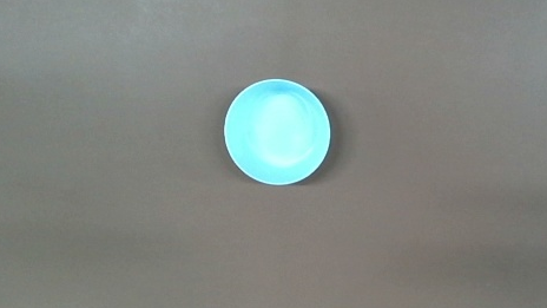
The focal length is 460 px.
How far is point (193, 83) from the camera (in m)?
0.55
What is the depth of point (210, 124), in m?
0.56
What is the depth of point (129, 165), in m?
0.57
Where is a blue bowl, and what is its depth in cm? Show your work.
Position in the image: (277, 131)
Opposite edges: (224, 132), (330, 132)
Size in pixels = 330 - 224 = 106 px
Real size ≈ 12.2 cm
Distance from the camera = focal length × real size / size in pixels = 460 × 12.2 / 106 = 52.9 cm
